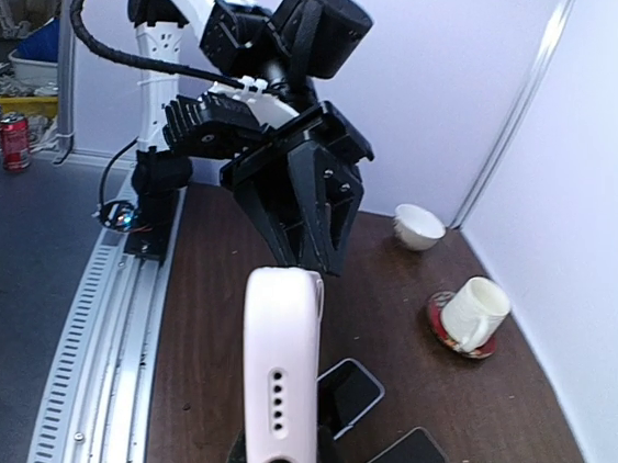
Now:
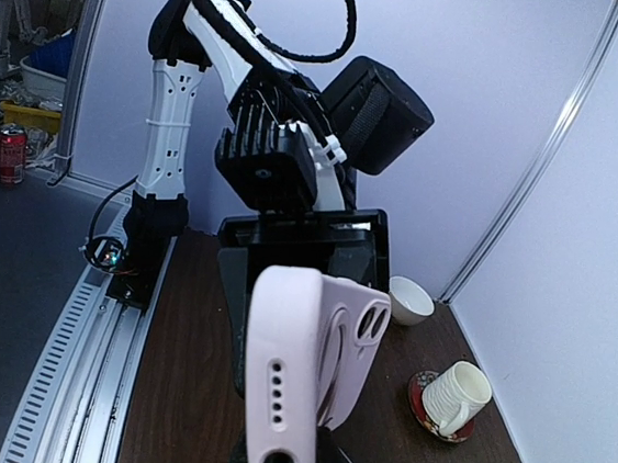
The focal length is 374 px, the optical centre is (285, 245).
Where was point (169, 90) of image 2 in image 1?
[153, 49]
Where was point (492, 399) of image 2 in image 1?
[511, 313]
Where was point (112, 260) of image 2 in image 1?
[126, 221]
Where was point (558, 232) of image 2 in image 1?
[557, 146]
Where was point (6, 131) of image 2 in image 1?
[6, 119]
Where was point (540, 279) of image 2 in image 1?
[545, 194]
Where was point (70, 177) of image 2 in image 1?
[75, 153]
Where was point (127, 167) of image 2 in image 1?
[128, 134]
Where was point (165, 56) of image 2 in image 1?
[144, 19]
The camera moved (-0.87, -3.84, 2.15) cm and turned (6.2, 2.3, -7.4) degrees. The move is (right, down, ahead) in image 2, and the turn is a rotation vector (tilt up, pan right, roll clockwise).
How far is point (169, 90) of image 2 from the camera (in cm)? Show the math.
Same point in image 1: (153, 49)
Lens distortion: too large to triangulate
Depth ≈ 44.3 cm
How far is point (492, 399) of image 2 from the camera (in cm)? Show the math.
Same point in image 1: (511, 313)
Lens distortion: too large to triangulate
Depth ≈ 66.9 cm
